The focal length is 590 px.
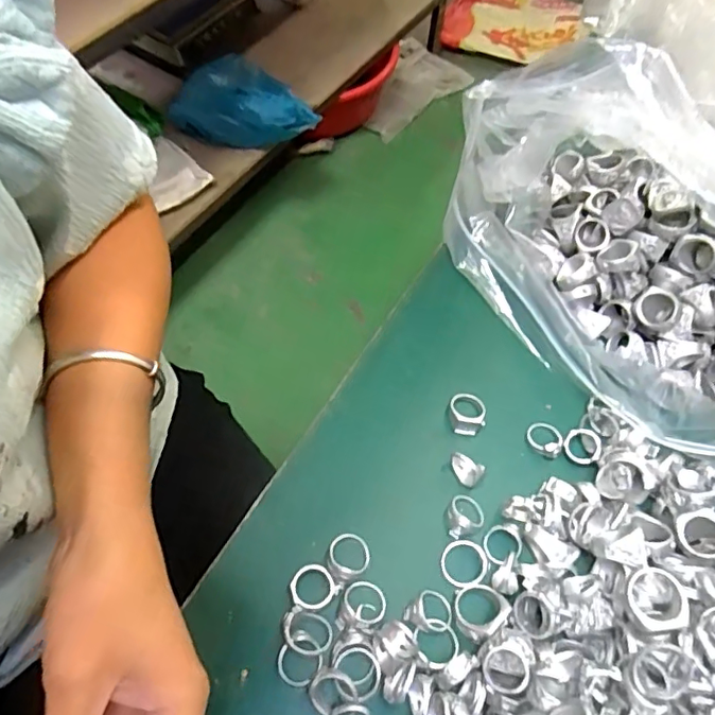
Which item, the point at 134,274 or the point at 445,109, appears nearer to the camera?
the point at 134,274

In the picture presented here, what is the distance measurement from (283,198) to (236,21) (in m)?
0.39

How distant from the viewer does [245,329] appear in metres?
1.20

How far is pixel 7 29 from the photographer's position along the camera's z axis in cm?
20.5

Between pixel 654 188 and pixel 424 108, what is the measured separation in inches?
49.35

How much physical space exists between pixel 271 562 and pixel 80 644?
0.11 metres

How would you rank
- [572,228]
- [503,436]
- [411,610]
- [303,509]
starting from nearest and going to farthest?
[411,610]
[303,509]
[503,436]
[572,228]

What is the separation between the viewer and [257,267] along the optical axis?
1303 mm

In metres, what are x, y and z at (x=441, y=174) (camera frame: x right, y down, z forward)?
(0.200, -0.434, 1.403)

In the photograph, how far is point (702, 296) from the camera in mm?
371

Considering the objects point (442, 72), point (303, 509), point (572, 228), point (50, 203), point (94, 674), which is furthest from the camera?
point (442, 72)

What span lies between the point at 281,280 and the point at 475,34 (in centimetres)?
98.1

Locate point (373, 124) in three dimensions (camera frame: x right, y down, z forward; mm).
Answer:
(42, -592, 1501)

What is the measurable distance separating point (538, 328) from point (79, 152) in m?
0.29

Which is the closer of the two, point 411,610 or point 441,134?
point 411,610

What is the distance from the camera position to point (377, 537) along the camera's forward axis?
328 mm

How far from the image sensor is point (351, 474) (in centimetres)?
34.7

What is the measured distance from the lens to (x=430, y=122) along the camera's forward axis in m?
1.50

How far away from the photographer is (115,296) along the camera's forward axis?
32.4 cm

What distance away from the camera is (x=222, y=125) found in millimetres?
1145

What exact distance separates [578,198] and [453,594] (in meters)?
0.30

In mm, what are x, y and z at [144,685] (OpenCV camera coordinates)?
(-79, 122, 220)

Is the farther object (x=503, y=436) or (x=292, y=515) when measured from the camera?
(x=503, y=436)
